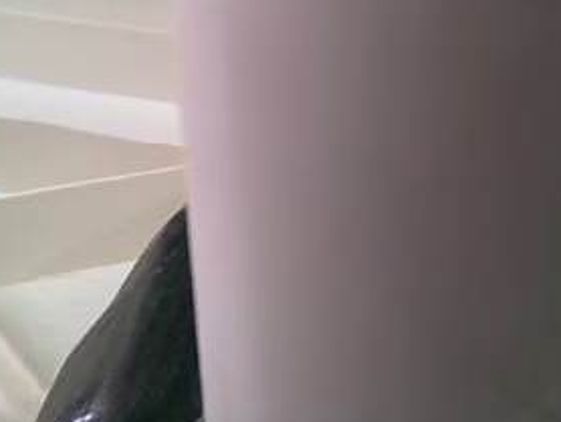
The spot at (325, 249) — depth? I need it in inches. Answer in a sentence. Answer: The distance between the lens and the spot at (325, 249) is 2.1 inches.
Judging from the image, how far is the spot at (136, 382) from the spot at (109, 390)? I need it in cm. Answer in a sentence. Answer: The actual distance between the spot at (136, 382) and the spot at (109, 390) is close to 0.2 centimeters.
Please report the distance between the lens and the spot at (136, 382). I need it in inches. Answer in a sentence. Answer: Measured from the camera, the spot at (136, 382) is 2.6 inches away.
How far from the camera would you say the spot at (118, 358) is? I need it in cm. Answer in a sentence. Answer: From the viewpoint of this photo, the spot at (118, 358) is 6.7 centimeters away.
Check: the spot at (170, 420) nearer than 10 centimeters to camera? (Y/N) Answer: Y.
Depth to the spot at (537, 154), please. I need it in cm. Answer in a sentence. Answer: The camera sees the spot at (537, 154) at a depth of 4.6 centimeters.
